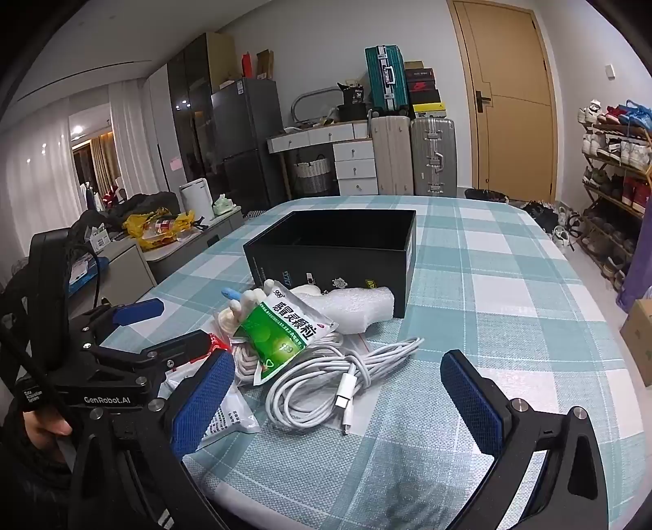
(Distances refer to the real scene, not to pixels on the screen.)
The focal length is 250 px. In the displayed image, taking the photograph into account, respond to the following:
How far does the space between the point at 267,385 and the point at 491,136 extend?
265.1 cm

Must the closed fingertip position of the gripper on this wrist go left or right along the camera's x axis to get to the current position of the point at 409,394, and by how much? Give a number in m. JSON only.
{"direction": "right", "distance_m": 0.055}

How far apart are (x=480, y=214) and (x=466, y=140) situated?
204.2cm

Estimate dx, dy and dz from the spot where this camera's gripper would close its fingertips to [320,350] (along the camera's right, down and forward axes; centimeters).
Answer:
(-1.6, 2.1, 8.0)

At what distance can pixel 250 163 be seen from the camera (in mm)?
2261

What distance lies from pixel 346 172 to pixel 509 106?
179.0 cm

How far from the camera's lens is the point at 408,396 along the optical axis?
174 millimetres

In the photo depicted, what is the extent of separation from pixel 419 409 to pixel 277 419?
10.2 centimetres

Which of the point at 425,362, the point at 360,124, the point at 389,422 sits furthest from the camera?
the point at 360,124

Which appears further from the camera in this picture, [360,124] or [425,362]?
[360,124]

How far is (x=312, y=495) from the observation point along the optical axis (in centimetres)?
11.6

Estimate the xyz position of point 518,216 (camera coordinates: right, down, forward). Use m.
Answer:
(0.423, -0.153, 0.458)

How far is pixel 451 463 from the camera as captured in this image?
12.0cm

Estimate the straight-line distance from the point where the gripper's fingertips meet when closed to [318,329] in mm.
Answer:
51

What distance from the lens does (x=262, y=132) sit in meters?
2.114

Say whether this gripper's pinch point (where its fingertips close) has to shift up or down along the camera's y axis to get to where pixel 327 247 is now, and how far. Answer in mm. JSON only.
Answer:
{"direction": "up", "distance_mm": 69}

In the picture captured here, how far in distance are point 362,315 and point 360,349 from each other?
0.033 meters

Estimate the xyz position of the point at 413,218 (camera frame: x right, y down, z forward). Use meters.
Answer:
(0.089, -0.075, 0.280)

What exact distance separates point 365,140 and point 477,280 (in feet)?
6.448

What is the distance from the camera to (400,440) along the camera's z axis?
143 millimetres

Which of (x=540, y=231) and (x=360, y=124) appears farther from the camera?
(x=360, y=124)

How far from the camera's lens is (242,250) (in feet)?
1.536

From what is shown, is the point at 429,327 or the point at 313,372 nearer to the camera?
the point at 313,372

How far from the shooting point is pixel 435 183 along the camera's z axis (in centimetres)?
182.5

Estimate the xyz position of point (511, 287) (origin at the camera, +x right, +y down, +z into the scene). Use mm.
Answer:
(220, 6, 263)

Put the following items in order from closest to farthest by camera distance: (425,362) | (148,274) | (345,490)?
(345,490), (425,362), (148,274)

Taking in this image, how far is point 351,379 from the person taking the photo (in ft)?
0.530
